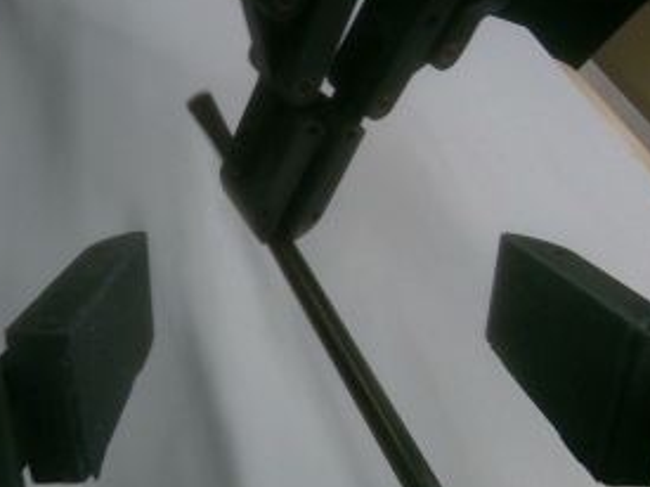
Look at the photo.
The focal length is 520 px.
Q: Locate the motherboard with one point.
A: I don't see the motherboard anywhere in the frame.
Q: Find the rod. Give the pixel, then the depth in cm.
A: (346, 355), 13.3 cm
